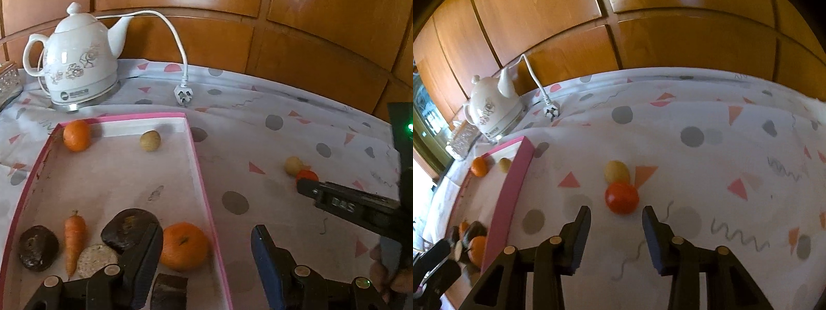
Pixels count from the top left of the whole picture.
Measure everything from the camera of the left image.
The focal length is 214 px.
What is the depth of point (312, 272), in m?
0.073
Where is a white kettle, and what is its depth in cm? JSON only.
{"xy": [79, 65], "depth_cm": 27.5}
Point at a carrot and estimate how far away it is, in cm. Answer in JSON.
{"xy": [73, 237], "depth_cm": 15.2}
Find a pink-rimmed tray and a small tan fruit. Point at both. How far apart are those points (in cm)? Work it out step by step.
Pink-rimmed tray: at (121, 176), depth ≈ 22.6 cm
Small tan fruit: at (150, 140), depth ≈ 24.5 cm
Gap in the image plane ≈ 5.2 cm
Depth gap = 24.5 - 22.6 = 1.9 cm
Straight-line distance = √(gap in the image plane² + depth gap²) = √(5.2² + 1.9²) = 5.5 cm
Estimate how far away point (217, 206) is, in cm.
21.7
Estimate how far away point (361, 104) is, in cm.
44.3
